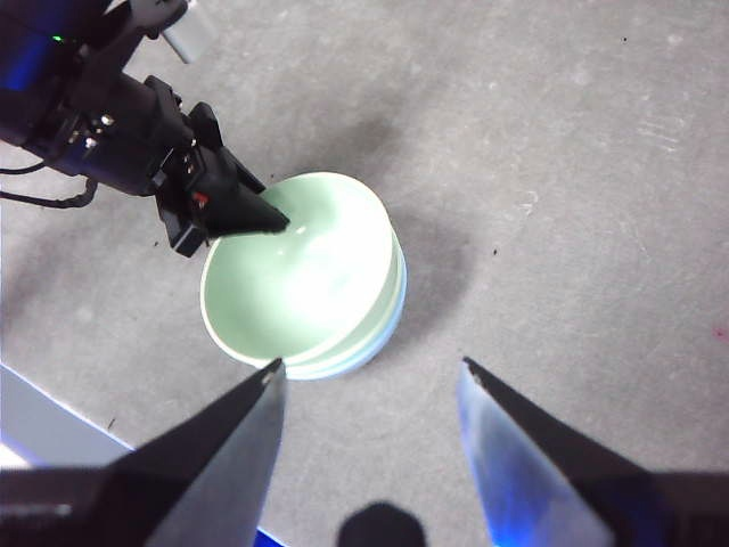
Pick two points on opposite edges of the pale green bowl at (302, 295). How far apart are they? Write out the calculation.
True size ~ 13.2 cm
Opposite edges: (230, 355), (379, 201)
Size in the image = sqrt((379 - 230)**2 + (355 - 201)**2) = 214 px
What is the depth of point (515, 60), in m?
0.473
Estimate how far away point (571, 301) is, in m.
0.374
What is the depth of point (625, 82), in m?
0.438
